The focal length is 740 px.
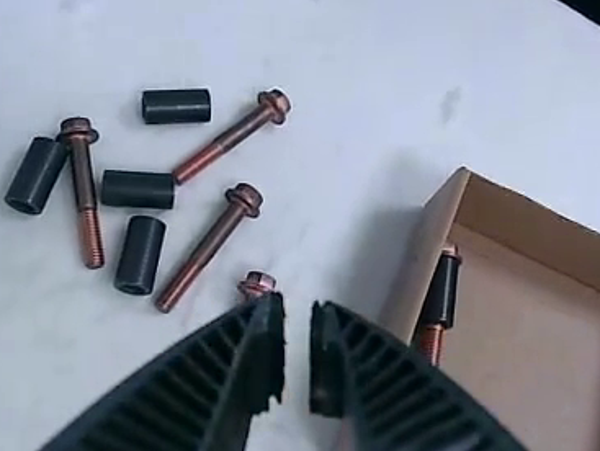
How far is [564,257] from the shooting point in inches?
15.20

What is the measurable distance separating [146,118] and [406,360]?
28.7 cm

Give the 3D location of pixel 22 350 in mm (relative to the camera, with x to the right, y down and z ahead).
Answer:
(-120, 54, 329)

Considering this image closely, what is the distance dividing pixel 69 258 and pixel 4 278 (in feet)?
0.094

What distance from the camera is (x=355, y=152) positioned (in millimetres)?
404

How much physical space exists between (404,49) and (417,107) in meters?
0.040

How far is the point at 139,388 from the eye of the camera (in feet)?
0.348

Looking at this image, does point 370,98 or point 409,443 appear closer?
point 409,443

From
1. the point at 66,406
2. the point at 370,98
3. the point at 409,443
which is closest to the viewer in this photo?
the point at 409,443

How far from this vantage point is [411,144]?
41.4 centimetres

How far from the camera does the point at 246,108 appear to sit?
15.73 inches

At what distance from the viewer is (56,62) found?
0.387 m

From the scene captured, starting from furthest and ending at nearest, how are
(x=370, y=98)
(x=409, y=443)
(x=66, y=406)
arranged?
1. (x=370, y=98)
2. (x=66, y=406)
3. (x=409, y=443)

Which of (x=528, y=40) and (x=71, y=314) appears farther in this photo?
(x=528, y=40)

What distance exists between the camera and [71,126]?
1.166ft

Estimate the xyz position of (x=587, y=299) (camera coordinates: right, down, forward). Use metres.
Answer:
(0.156, 0.040, 0.398)

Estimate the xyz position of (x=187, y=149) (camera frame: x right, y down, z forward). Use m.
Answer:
(-0.058, -0.039, 0.383)

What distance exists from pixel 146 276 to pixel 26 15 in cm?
16.3

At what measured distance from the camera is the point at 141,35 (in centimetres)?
40.4

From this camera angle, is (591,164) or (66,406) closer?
(66,406)

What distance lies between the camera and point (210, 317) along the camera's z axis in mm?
352

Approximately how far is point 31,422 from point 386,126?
233 mm

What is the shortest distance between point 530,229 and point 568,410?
9.3 cm
